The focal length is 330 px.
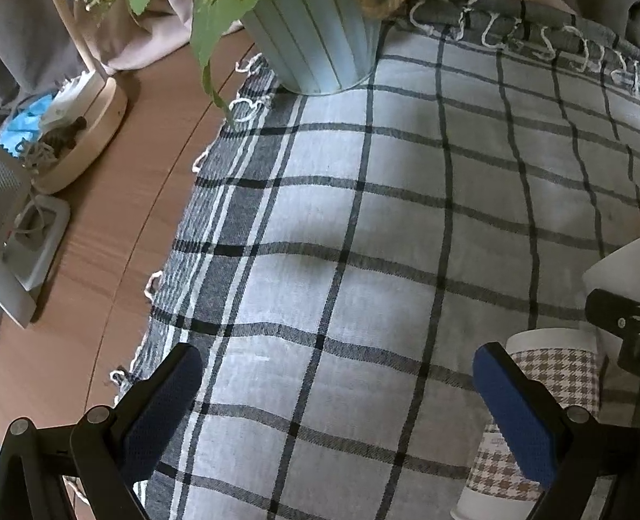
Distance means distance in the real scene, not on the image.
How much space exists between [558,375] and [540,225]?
0.12 meters

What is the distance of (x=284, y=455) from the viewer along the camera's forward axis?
16.4 centimetres

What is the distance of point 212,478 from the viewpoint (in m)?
0.16

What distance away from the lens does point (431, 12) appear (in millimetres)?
256

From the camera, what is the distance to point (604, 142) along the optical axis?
194mm

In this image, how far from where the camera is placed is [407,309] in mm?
183

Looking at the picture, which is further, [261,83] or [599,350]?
[261,83]

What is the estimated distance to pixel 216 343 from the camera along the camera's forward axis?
19.6 cm

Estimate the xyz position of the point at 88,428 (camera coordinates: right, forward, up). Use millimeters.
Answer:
(-58, 59, -42)

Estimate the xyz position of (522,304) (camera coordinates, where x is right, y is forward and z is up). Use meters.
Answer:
(0.120, 0.170, -0.027)

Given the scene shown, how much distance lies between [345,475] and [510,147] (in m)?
0.25

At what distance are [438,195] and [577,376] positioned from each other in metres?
0.14

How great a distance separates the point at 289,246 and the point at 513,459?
0.17 metres

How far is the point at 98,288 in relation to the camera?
0.24 meters

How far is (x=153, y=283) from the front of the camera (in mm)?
227

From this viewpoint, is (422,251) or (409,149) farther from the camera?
(409,149)

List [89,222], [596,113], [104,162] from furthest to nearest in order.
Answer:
[104,162]
[89,222]
[596,113]

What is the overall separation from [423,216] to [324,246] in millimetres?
66

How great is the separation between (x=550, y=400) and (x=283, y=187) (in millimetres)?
205

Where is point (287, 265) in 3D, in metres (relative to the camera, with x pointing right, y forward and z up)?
(-0.020, 0.205, -0.004)

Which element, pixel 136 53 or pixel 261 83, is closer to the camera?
pixel 261 83

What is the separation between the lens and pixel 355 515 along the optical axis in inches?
5.67

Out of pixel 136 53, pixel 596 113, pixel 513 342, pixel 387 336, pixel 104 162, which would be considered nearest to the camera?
pixel 513 342
